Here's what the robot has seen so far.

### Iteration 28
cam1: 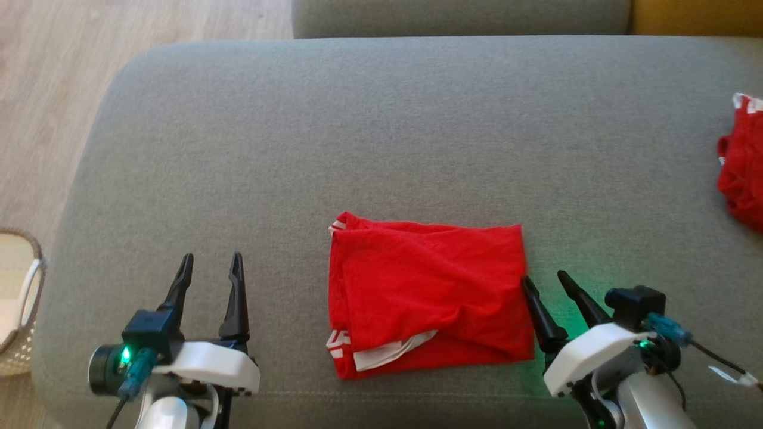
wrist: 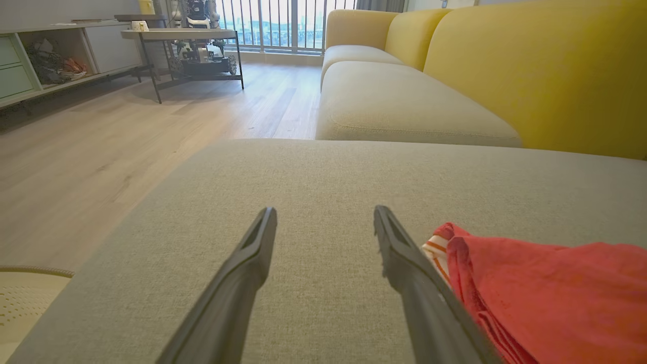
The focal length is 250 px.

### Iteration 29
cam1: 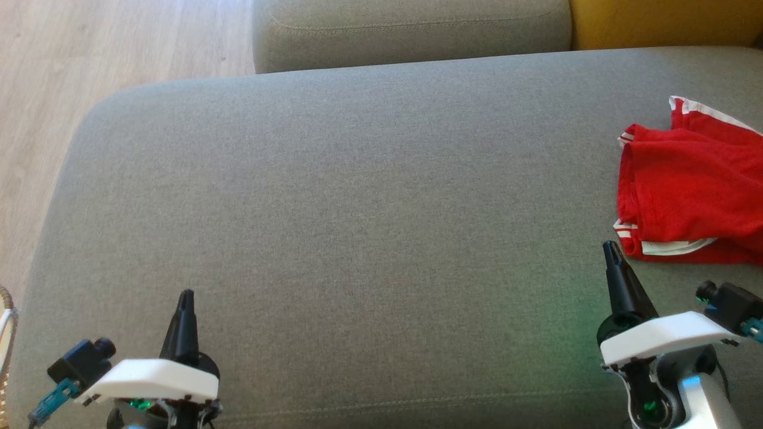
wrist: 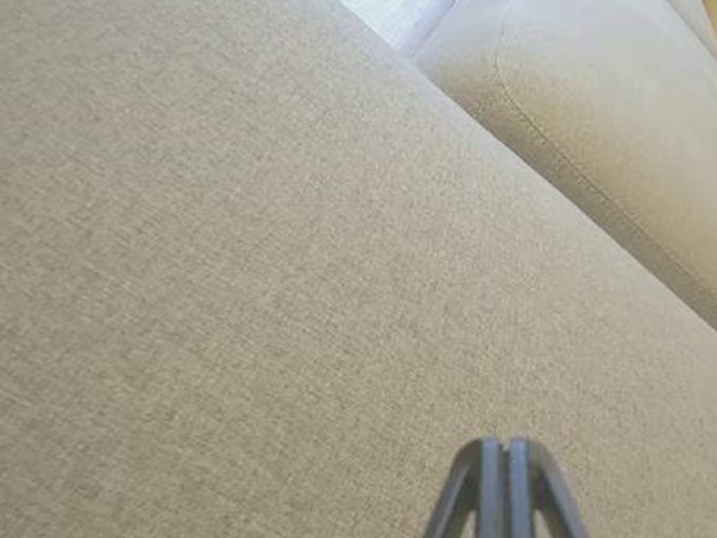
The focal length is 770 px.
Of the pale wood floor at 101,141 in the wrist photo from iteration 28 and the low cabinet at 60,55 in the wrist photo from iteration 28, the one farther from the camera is the low cabinet.
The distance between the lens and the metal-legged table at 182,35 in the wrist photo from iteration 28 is 1.7 m.
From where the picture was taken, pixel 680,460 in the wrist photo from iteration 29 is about 0.3 m away.
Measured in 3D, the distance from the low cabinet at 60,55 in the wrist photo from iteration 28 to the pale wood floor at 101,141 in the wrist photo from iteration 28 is 1.2 m.
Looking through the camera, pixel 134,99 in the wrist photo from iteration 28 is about 1.8 m away.
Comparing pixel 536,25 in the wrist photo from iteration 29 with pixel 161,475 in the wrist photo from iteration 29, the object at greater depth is pixel 536,25 in the wrist photo from iteration 29.
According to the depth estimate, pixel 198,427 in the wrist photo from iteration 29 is 0.2 m from the camera.
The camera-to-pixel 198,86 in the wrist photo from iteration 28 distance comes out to 2.2 m.
